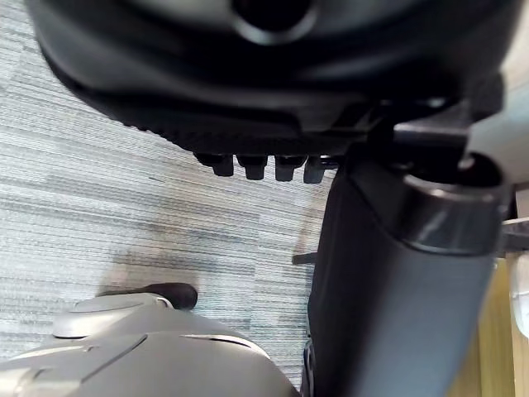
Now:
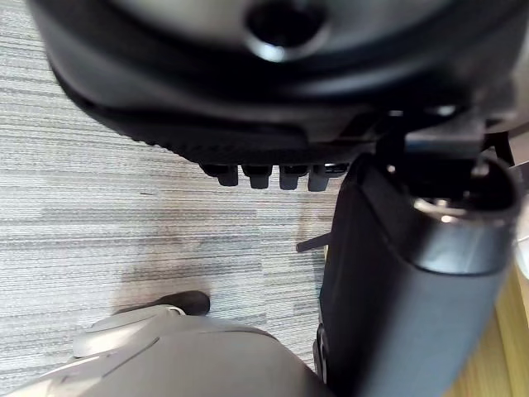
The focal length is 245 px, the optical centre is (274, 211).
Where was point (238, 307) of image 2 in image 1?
[224, 308]
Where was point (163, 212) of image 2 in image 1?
[167, 200]
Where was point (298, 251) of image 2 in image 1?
[294, 263]
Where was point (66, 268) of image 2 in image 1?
[60, 238]
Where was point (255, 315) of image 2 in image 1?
[240, 320]
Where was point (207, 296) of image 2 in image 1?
[196, 291]
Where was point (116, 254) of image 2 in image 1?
[112, 233]
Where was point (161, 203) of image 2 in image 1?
[167, 191]
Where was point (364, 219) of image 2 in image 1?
on the gripper
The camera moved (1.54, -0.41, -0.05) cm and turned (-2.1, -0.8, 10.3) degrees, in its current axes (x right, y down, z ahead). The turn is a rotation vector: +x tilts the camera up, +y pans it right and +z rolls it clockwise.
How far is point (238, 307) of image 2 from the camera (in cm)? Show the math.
Match in image 1: (224, 308)
Lens distortion: small
Without the rotation = (224, 308) rotated by (2.1, 0.8, -10.3) degrees = (245, 305)
Parallax in x = 245 - 238 = 7 px, too small to triangulate
Depth by eye ≈ 53.5 cm
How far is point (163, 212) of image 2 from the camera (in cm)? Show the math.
Match in image 1: (167, 200)
Lens distortion: small
Without the rotation = (167, 200) rotated by (2.1, 0.8, -10.3) degrees = (170, 210)
Parallax in x = 170 - 163 = 7 px, too small to triangulate
Depth by eye ≈ 51.6 cm
